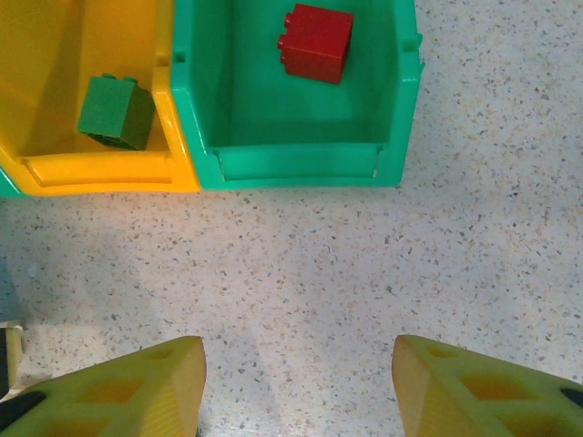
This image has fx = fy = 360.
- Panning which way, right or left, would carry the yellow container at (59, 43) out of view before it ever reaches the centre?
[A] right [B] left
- A
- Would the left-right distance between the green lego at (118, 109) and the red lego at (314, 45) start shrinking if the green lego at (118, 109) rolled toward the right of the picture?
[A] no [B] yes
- B
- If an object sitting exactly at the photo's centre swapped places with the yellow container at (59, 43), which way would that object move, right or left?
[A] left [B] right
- A
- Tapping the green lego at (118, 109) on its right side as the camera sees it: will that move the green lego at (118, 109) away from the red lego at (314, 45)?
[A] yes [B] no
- A
